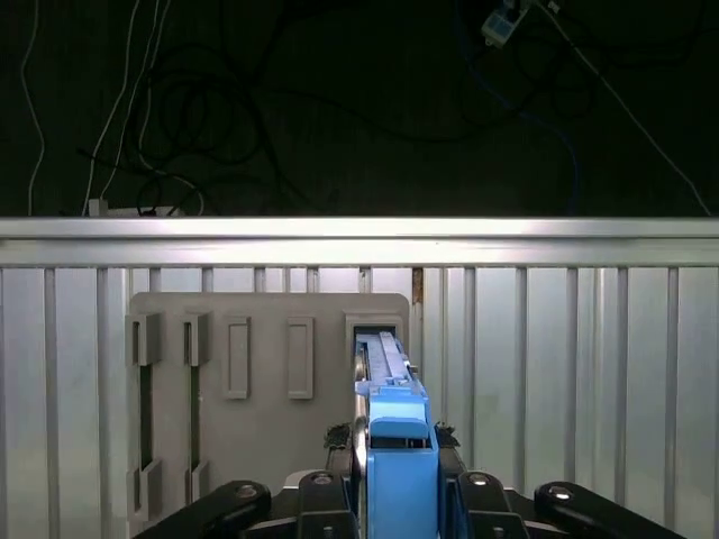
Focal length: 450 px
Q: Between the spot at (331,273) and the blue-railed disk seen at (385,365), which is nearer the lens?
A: The closer one is the blue-railed disk seen at (385,365).
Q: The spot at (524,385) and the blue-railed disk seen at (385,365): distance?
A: That's roughly 19.8 centimetres.
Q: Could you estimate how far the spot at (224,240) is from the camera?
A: 33.5 centimetres, roughly.
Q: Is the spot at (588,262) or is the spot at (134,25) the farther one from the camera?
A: The spot at (134,25) is the more distant one.
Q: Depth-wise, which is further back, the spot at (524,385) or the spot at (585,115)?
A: the spot at (585,115)
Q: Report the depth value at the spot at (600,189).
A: 116.4 centimetres from the camera.
